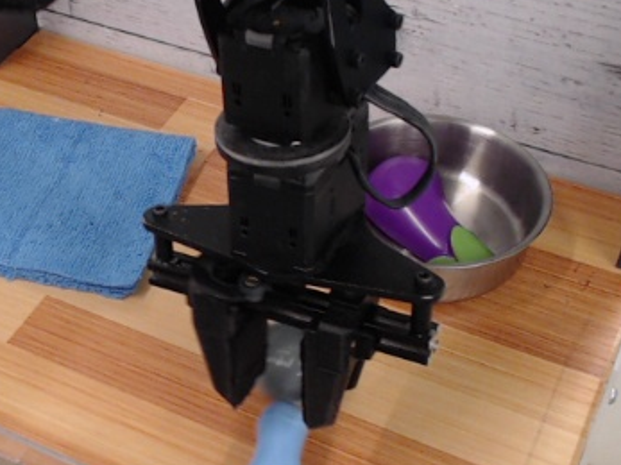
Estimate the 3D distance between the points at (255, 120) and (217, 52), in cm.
2.3
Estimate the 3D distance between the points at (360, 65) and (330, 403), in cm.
11.6
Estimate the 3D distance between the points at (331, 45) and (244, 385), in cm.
14.6
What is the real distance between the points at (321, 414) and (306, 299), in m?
0.04
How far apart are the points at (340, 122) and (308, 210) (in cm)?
2.7
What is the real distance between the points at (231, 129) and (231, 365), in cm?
9.4
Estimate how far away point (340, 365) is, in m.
0.34
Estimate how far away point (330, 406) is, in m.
0.36
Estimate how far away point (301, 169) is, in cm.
30.8
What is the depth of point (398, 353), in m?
0.34
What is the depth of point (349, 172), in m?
0.34
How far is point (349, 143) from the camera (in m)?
0.34
